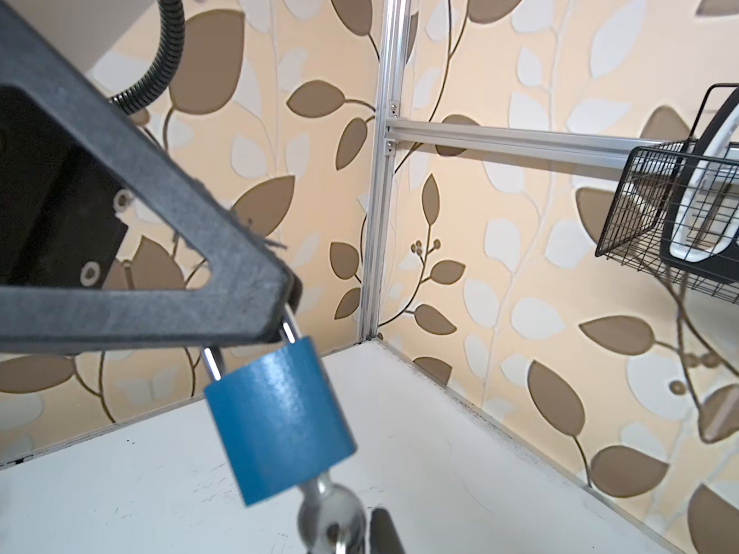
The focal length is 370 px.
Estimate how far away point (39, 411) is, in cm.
54.9
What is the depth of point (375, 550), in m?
0.073
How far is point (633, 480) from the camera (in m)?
0.507
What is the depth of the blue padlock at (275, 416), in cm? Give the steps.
Actual span ~ 2.4 cm
Opposite edges: (253, 362), (303, 481)
Apparent span = sqrt((303 - 253)**2 + (481 - 362)**2) = 129 px
Distance from the camera = focal length * actual span / apparent span = 370 * 2.4 / 129 = 6.9 cm
